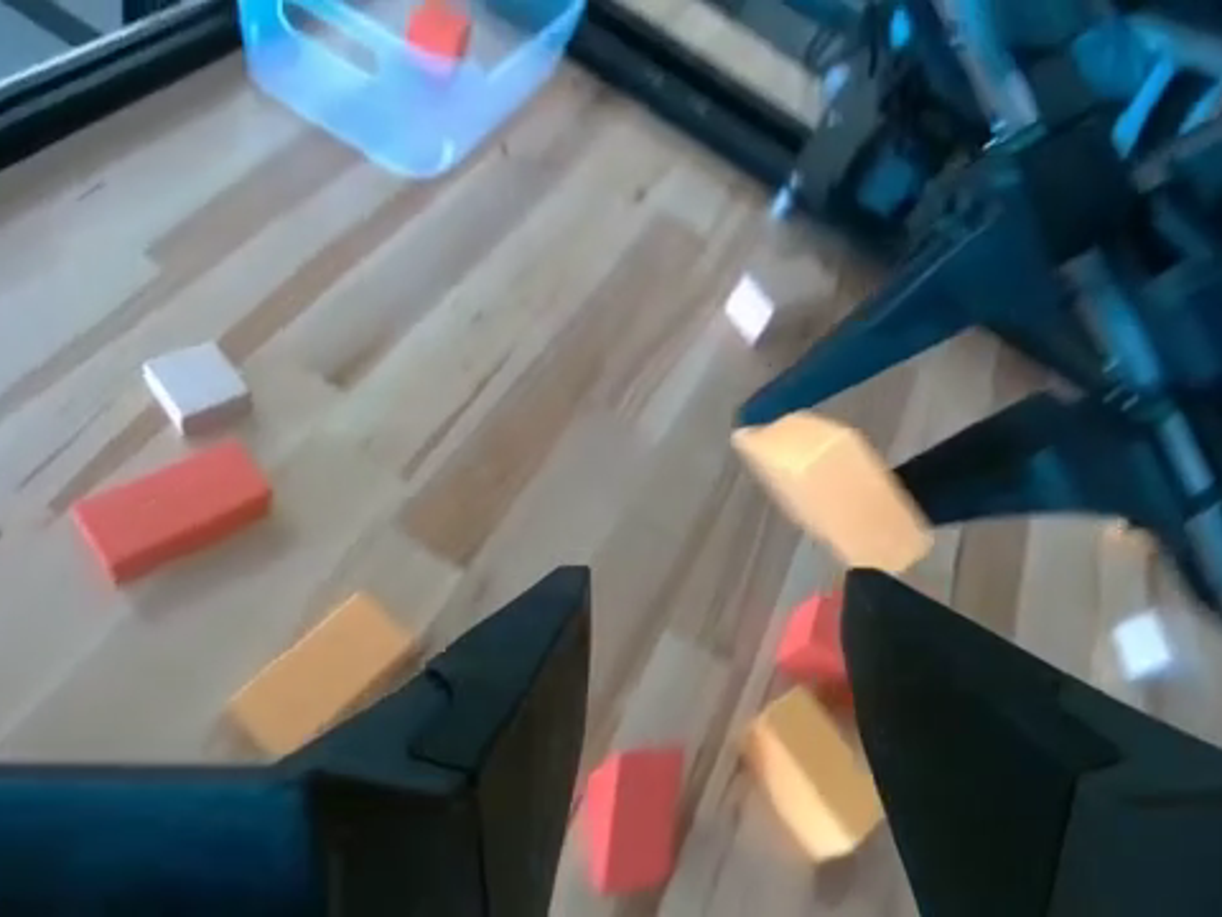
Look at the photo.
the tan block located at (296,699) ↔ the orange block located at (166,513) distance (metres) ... 0.086
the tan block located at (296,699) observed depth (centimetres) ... 28.9
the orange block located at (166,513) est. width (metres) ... 0.032
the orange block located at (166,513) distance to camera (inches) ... 12.0
